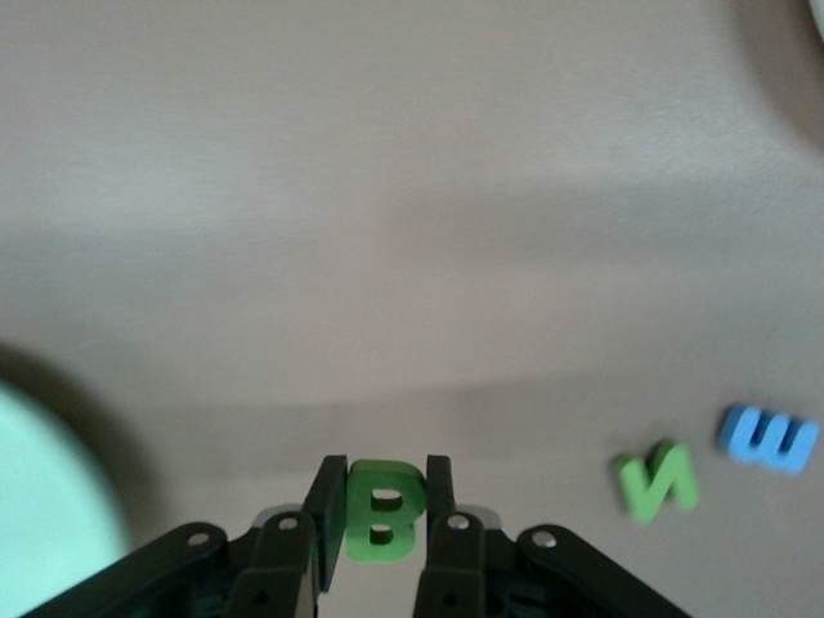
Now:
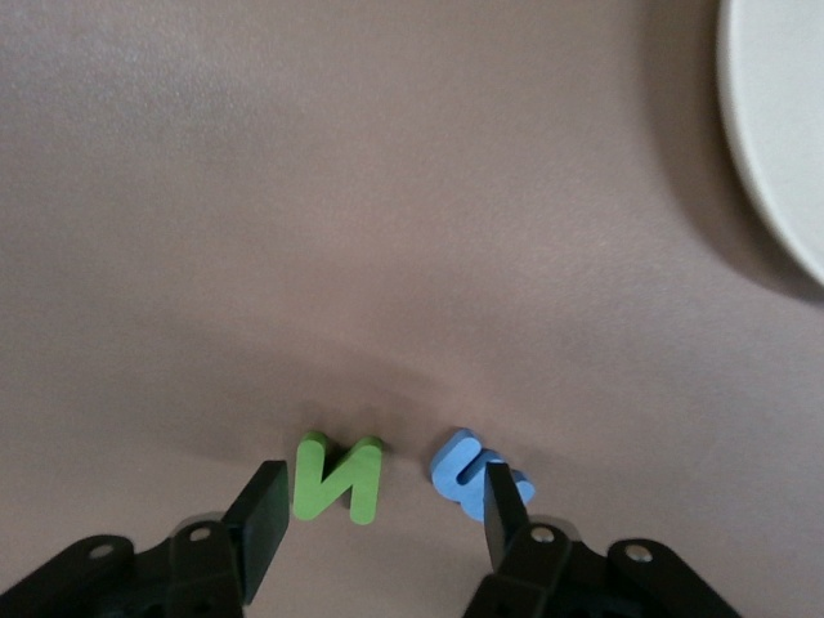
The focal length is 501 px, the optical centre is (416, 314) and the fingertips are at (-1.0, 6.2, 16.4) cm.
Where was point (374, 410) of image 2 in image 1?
[659, 419]
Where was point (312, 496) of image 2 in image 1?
[647, 503]
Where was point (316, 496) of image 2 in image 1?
[650, 502]
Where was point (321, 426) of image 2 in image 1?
[626, 449]
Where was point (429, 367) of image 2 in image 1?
[687, 368]
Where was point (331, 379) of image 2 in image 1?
[620, 411]
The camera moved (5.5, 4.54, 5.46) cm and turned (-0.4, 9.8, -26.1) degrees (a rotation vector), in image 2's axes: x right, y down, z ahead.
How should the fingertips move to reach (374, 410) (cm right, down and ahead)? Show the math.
Same point in image 1: (659, 419)
Lens distortion: small
Without the rotation = (659, 419) rotated by (0.4, -9.8, 26.1) degrees = (498, 482)
Parallax in x = 498 - 374 = 124 px
Pixels from centre = 498 - 416 = 82 px
Depth = (focal length * move right - pixels from centre * move ahead) / parallax = (501 * 5.5 - 82 * 5.46) / 124 = (2755.5 - 447.72) / 124 = 2307.78 / 124 = 18.6 cm
Right of the camera = (x - centre x) * depth / focal length = (374 - 416) * 18.6 / 501 = -1.6 cm
Down from the camera = (y - centre y) * depth / focal length = (410 - 314) * 18.6 / 501 = 3.6 cm
Offset = (right, down, depth) - fingertips = (-1.6, 3.6, 18.6) - (-1.0, 6.2, 16.4) = (-0.6, -2.6, 2.2) cm
If I closed now, would that point be between the fingertips? no
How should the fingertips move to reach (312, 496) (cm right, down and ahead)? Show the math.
Same point in image 1: (647, 503)
Lens distortion: small
Without the rotation = (647, 503) rotated by (0.4, -9.8, 26.1) degrees = (454, 550)
Parallax in x = 454 - 312 = 142 px
Pixels from centre = 454 - 416 = 38 px
Depth = (focal length * move right - pixels from centre * move ahead) / parallax = (501 * 5.5 - 38 * 5.46) / 142 = (2755.5 - 207.48) / 142 = 2548.02 / 142 = 17.9 cm
Right of the camera = (x - centre x) * depth / focal length = (312 - 416) * 17.9 / 501 = -3.7 cm
Down from the camera = (y - centre y) * depth / focal length = (496 - 314) * 17.9 / 501 = 6.5 cm
Offset = (right, down, depth) - fingertips = (-3.7, 6.5, 17.9) - (-1.0, 6.2, 16.4) = (-2.7, 0.3, 1.5) cm
If I closed now, would that point be between the fingertips? no
